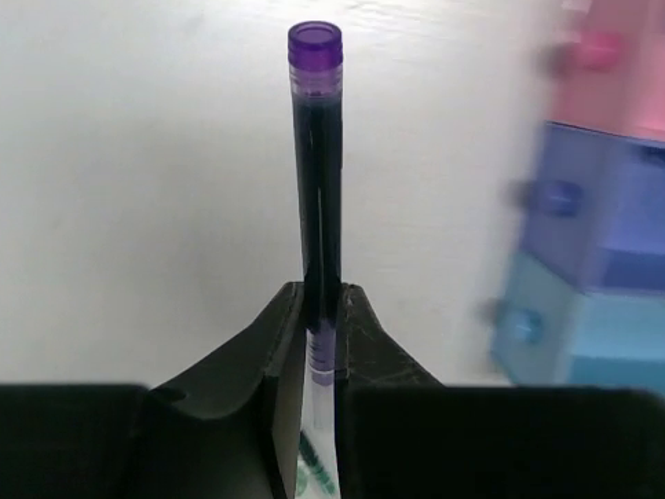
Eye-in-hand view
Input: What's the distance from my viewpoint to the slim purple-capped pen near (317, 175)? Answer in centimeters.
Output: 11.4
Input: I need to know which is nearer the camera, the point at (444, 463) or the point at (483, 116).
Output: point at (444, 463)
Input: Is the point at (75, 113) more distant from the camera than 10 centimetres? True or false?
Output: True.
